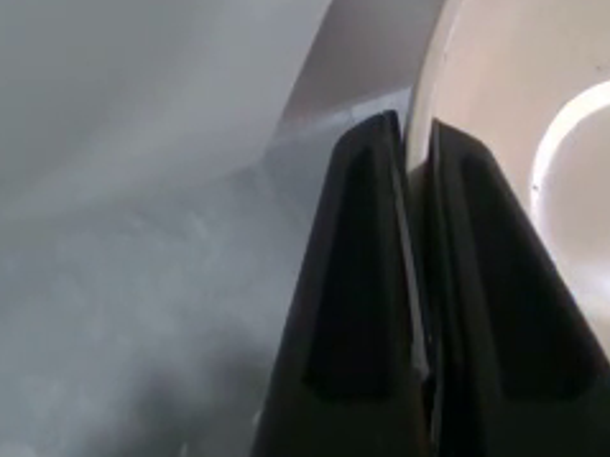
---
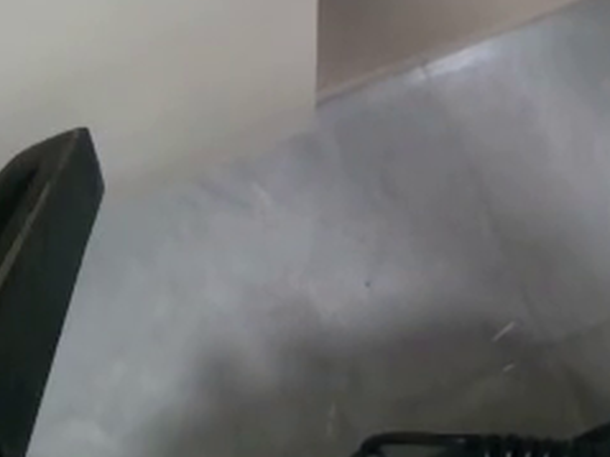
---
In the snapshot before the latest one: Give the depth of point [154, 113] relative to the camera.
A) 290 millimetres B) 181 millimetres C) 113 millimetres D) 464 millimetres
D
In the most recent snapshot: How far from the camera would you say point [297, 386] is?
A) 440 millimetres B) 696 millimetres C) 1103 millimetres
B
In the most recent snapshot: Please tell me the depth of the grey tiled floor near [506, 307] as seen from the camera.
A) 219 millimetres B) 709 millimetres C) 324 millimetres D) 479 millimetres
B
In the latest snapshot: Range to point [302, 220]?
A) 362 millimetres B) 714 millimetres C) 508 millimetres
B
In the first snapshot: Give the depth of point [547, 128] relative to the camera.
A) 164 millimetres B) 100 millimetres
A
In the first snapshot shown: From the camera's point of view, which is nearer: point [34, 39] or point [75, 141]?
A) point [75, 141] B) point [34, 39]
B
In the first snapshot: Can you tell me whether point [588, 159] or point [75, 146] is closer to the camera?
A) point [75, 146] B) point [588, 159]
B
